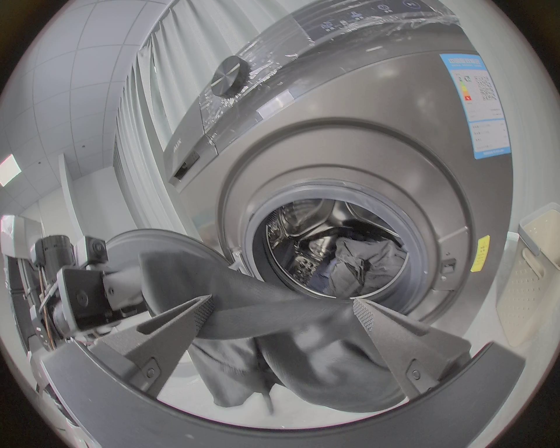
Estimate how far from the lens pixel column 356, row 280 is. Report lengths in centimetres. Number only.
34.0

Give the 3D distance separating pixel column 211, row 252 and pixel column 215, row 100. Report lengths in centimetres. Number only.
28.6

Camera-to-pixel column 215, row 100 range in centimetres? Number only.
17.4

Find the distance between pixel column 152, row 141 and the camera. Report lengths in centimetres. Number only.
92.2

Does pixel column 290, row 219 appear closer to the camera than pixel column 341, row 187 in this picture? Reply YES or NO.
NO

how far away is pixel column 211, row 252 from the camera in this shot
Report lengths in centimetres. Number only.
31.1

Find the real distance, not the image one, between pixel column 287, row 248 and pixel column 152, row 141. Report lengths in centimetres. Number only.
138.3

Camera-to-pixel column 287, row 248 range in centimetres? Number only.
55.4

